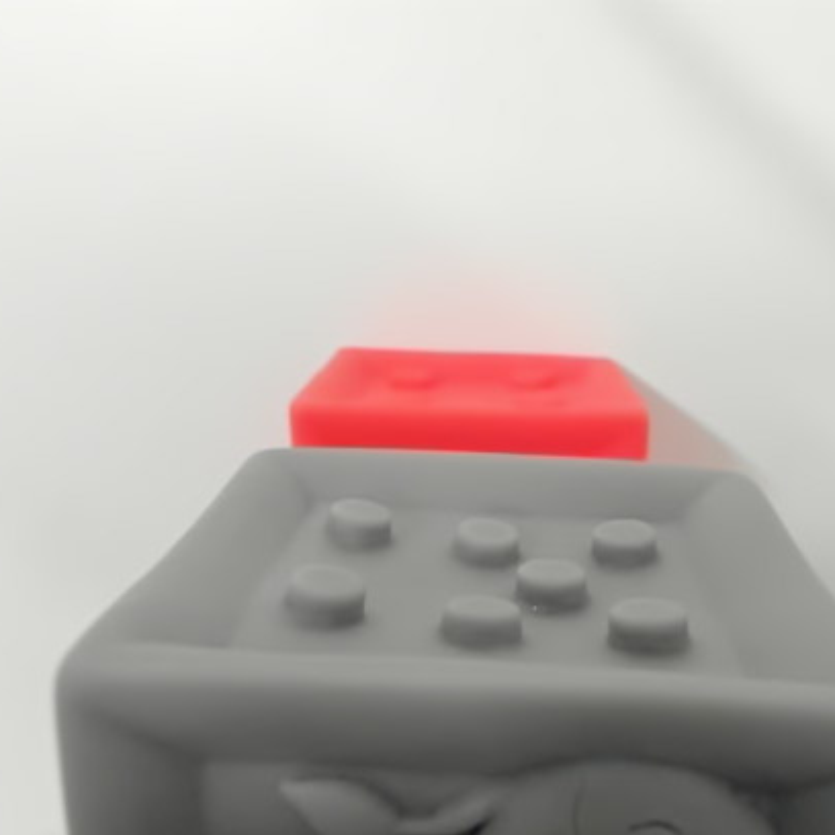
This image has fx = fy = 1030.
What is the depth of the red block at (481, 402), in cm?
15.4
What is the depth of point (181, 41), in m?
0.18
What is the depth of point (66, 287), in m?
0.20
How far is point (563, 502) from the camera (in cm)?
10.1
